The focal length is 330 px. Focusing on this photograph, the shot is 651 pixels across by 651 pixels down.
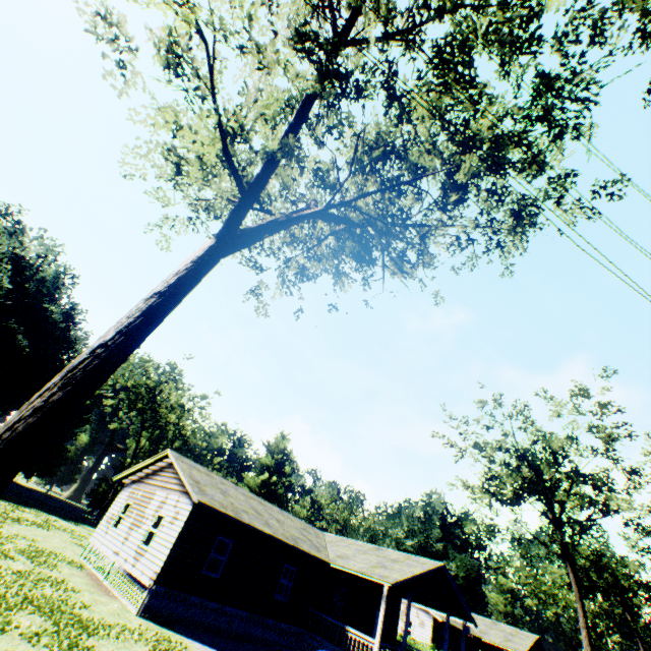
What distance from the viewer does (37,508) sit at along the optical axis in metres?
36.8

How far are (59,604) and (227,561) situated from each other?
734cm

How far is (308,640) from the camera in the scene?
18281mm

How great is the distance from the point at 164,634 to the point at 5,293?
54716 millimetres

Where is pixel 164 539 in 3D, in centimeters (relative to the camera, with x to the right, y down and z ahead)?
(-774, 1028, 1563)

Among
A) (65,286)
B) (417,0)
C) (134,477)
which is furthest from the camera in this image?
(65,286)

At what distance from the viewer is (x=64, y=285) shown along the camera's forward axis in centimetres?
7512

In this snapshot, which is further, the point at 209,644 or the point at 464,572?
the point at 464,572

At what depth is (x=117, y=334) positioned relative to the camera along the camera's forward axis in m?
5.49

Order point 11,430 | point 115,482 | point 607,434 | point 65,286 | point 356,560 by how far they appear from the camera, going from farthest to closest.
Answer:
1. point 65,286
2. point 115,482
3. point 607,434
4. point 356,560
5. point 11,430

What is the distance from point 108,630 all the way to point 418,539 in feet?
193

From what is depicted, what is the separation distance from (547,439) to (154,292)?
30.3 meters

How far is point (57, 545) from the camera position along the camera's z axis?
20.9 m

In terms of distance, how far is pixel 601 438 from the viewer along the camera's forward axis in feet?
80.9

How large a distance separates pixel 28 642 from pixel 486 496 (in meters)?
35.6

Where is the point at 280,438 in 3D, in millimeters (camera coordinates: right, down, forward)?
(-8987, 22518, 64625)

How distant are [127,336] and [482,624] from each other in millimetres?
55758

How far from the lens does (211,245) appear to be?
7.25 meters

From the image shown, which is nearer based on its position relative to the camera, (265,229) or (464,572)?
(265,229)

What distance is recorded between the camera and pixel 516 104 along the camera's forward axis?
31.1 ft

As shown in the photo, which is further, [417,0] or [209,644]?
[209,644]

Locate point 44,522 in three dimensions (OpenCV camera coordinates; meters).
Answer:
(-23.79, 16.65, 27.53)

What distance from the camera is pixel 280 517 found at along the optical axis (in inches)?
882
